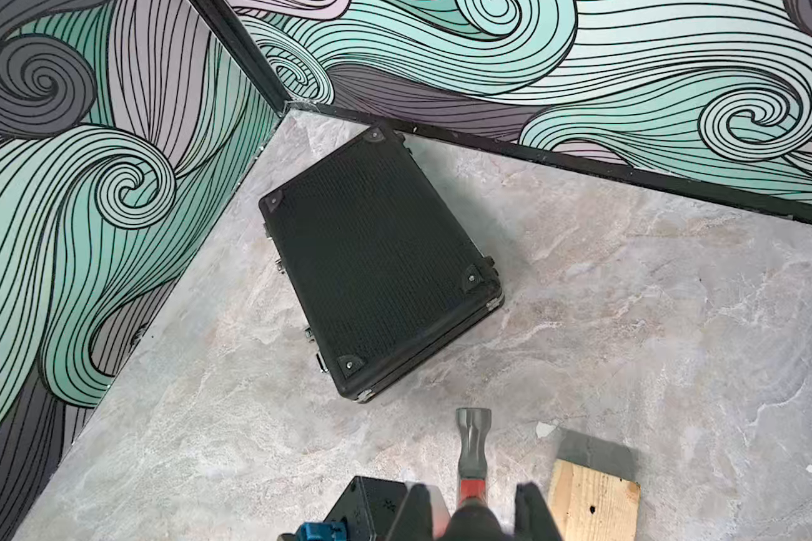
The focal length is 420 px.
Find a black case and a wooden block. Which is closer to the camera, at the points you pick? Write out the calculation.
Black case: at (395, 281), depth ≈ 48.9 cm
Wooden block: at (591, 500), depth ≈ 37.9 cm
Depths: 37.9 < 48.9
Answer: wooden block
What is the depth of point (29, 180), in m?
0.502
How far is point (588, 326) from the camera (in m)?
0.488
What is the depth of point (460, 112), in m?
0.628
